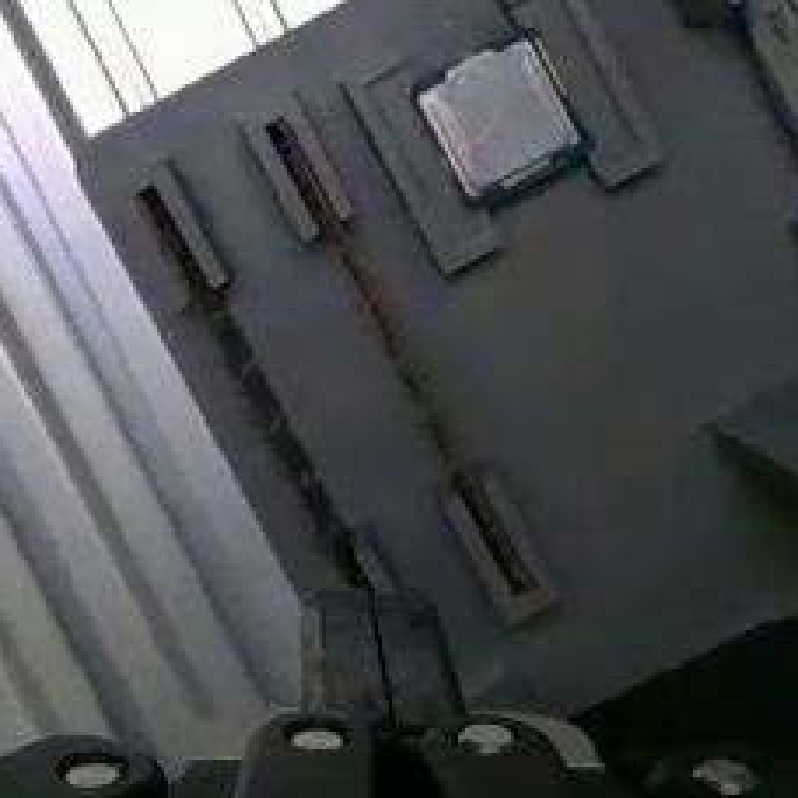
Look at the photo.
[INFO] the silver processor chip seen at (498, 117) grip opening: 0.033m
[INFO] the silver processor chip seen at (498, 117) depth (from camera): 0.349m
